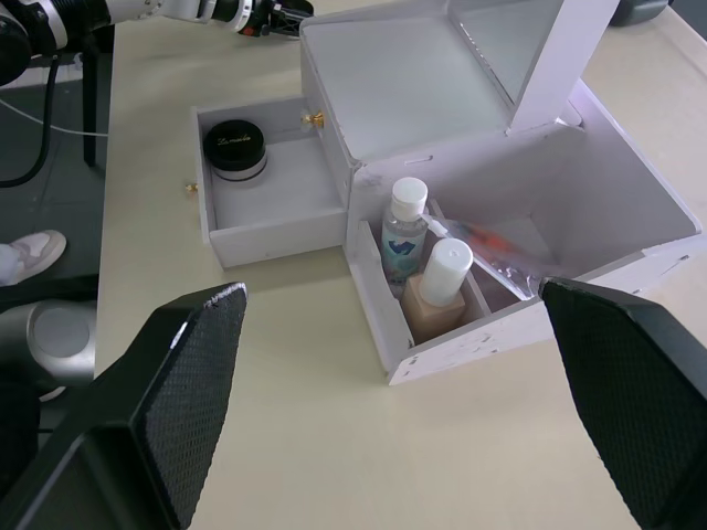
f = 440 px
what's the real distance the black-lidded compact at (234, 146) to the beige bottle at (433, 303)
Roughly is fine. Answer in a sentence. Answer: I'd say 226 mm.
What's the camera's distance to the black-lidded compact at (234, 146)? Roughly is fine. Tell me briefly. Answer: Around 381 mm.
20 mm of clearance, enough for the black-lidded compact at (234, 146)? Write 1 for yes and 0 for no. Answer: 0
Find the true width of the white cap at (450, 262). Roughly is fine. Tell me briefly. Answer: Just about 23 mm.
